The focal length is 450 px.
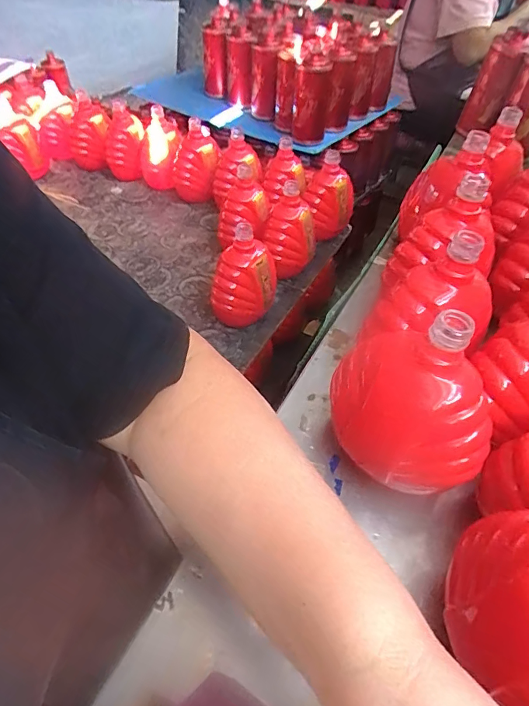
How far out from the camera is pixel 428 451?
13.37 inches

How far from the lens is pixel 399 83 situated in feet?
4.190

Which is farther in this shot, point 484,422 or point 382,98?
point 382,98

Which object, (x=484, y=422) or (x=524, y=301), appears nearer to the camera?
(x=484, y=422)

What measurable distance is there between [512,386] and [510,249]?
24.4 cm

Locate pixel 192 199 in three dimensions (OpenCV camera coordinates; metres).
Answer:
(-0.167, -0.358, 1.042)

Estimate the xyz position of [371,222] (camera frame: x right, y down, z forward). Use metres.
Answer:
(0.358, -0.436, 1.501)

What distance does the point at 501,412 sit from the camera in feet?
1.241

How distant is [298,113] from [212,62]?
0.295 meters

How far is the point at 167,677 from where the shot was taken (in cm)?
29.5

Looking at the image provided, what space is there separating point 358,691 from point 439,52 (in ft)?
4.327

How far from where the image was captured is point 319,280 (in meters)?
1.073

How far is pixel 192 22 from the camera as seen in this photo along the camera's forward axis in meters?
1.930

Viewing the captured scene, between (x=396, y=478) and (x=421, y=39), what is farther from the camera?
(x=421, y=39)

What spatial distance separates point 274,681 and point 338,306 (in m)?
0.387

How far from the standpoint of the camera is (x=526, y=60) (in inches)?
27.68

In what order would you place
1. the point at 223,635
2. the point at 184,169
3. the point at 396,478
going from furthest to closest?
the point at 184,169 → the point at 396,478 → the point at 223,635

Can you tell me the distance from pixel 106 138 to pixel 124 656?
3.397ft

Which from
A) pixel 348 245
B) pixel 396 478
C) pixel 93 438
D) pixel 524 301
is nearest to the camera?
pixel 93 438

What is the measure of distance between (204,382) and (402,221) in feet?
1.823

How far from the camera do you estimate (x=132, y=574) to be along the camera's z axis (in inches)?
13.20

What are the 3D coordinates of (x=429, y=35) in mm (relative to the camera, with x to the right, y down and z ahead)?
(395, -759, 1070)

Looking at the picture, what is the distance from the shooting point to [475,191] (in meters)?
0.450
